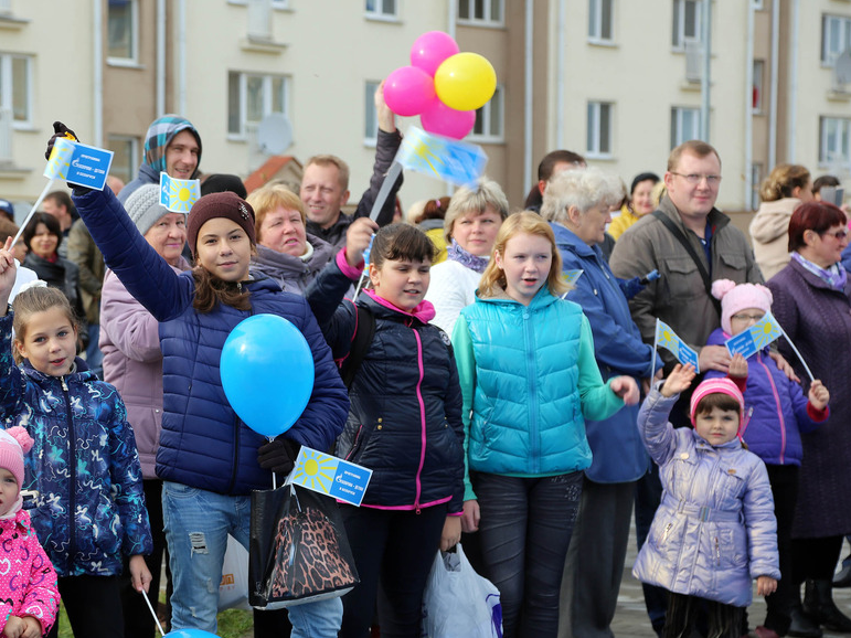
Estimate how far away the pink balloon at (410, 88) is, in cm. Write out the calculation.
Edges: (382, 91), (435, 91)
Actual size ≈ 23.7 cm
Size in pixels = 435 − 382 = 53 px
Focal length ≈ 1550 px
Depth = focal length × actual size ÷ size in pixels = 1550 × 23.7 ÷ 53 = 693.1 cm
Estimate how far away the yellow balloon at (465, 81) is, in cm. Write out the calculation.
Edges: (433, 81), (497, 81)
Actual size ≈ 27.9 cm
Size in pixels = 497 − 433 = 64 px
Depth = focal length × actual size ÷ size in pixels = 1550 × 27.9 ÷ 64 = 675.7 cm
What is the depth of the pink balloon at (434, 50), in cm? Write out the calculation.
Edges: (414, 66), (448, 34)
Actual size ≈ 21.4 cm
Size in pixels = √((448 − 414)² + (66 − 34)²) = 47 px
Depth = focal length × actual size ÷ size in pixels = 1550 × 21.4 ÷ 47 = 705.7 cm
